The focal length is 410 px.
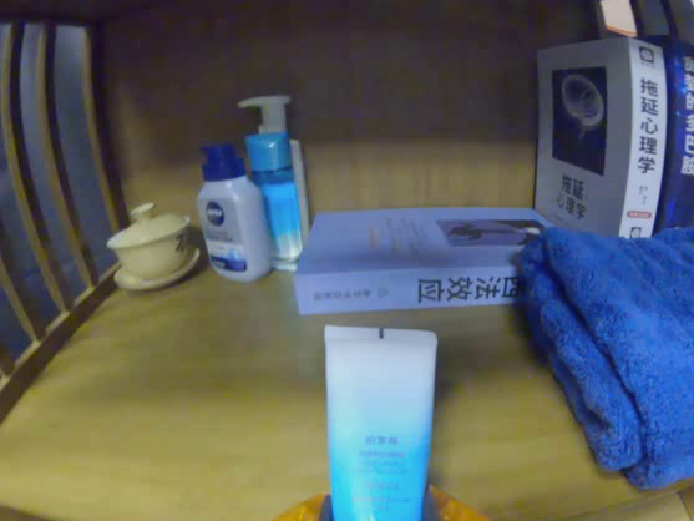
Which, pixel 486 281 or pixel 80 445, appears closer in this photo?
pixel 80 445

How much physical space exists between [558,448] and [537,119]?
377 millimetres

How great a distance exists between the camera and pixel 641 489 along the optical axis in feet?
0.368

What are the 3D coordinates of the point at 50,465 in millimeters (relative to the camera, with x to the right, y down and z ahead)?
(-172, 116, 154)

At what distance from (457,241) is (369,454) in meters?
0.248

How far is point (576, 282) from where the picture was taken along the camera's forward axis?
0.611 ft

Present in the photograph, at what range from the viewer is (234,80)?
0.367 metres

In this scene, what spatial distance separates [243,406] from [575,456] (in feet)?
0.559

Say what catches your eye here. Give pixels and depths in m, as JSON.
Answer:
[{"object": "table", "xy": [194, 400], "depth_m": 0.207}, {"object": "saucer", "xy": [158, 277], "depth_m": 0.361}, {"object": "tube", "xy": [380, 428], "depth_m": 0.114}, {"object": "folded blue towel", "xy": [669, 352], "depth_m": 0.126}]

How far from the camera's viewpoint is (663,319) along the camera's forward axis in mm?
146

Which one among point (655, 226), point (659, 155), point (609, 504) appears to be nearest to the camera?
point (609, 504)

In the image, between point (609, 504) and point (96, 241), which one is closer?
point (609, 504)

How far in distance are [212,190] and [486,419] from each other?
0.947 feet

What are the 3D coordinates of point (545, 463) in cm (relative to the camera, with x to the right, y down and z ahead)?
(8.7, 9.7, 14.1)

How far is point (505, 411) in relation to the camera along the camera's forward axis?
0.177 metres

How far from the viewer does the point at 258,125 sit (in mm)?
389

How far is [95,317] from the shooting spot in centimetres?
32.6

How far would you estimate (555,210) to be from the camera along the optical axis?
36.5cm
